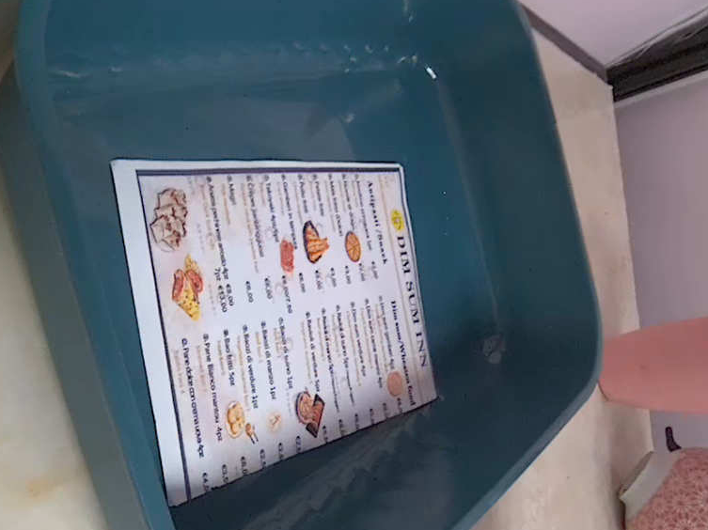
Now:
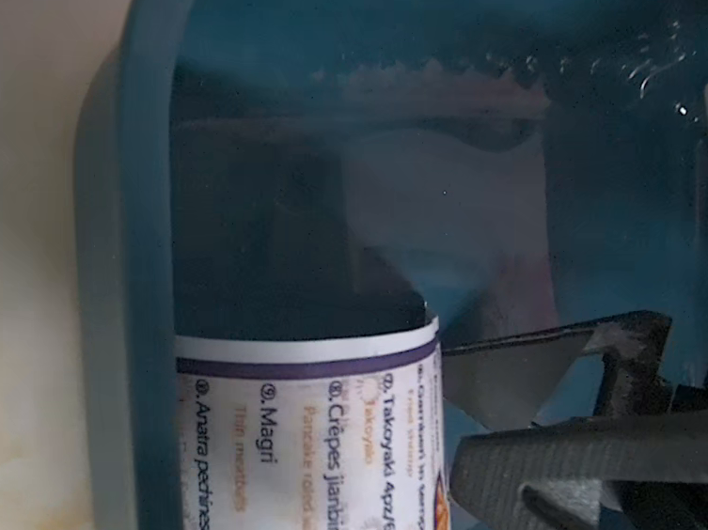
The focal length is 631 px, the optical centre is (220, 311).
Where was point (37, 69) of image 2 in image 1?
out of view
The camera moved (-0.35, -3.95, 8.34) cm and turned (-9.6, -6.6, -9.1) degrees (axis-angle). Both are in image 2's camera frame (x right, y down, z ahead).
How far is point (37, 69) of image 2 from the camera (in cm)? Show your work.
Match in image 1: out of view, so can't triangulate
Depth ≈ 14.6 cm
